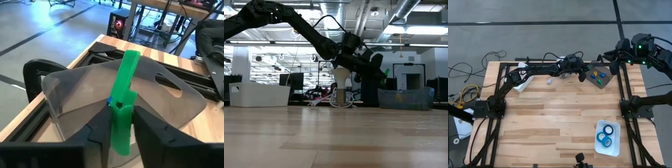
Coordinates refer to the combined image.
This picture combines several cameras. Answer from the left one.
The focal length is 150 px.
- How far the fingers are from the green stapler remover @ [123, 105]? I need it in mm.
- 10 millimetres.
